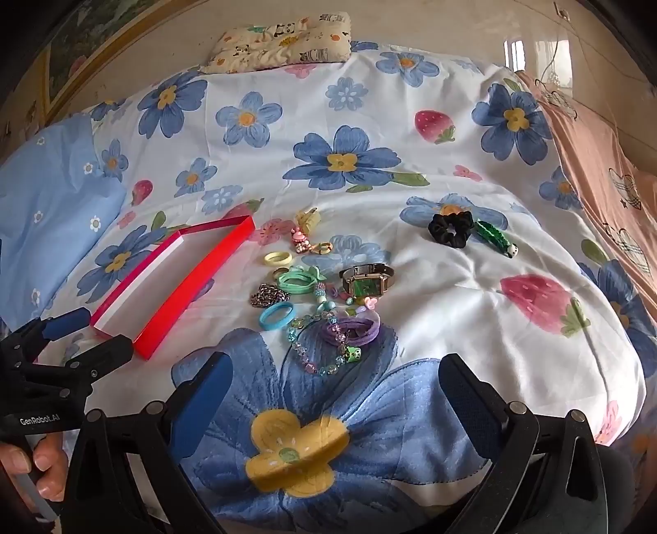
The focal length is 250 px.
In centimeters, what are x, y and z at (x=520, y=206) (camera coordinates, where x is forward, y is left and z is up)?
(44.2, -42.7, 17.2)

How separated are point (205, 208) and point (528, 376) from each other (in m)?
0.682

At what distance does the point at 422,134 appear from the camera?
56.9 centimetres

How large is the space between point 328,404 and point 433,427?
0.078 meters

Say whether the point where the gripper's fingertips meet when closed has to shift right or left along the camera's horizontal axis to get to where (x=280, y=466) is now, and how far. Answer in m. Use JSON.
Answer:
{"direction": "left", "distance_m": 0.038}

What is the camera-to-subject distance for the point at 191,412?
6.8cm

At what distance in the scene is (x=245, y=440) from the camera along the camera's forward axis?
15.1 cm

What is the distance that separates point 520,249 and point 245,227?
1.396 feet

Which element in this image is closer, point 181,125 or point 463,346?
point 463,346

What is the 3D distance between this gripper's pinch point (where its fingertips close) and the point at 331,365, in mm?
72

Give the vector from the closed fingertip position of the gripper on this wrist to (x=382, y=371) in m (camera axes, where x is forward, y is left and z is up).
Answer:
(0.045, -0.034, -0.029)

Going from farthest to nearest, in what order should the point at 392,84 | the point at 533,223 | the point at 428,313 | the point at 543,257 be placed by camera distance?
the point at 392,84 → the point at 533,223 → the point at 543,257 → the point at 428,313

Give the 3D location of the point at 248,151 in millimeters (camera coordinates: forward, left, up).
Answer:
(598, 231, 354)

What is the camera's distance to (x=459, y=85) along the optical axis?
488 mm

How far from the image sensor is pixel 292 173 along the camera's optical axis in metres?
0.588

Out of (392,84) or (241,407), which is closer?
(241,407)

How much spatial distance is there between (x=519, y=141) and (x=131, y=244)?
1.054 m

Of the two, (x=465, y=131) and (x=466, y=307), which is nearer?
(x=466, y=307)

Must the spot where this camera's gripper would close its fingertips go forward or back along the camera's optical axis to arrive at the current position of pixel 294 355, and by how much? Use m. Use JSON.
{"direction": "forward", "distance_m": 0.076}

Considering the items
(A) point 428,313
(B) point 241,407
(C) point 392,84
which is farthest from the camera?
(C) point 392,84

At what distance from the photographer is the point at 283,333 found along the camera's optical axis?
0.746 feet

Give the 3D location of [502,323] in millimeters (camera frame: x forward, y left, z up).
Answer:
(197, -159, -40)

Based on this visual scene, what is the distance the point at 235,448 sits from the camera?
0.480 ft

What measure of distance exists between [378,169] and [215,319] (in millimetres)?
487

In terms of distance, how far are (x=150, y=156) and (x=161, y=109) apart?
0.161 metres

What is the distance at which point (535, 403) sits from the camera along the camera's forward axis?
136 millimetres

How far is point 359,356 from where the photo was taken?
0.643 feet
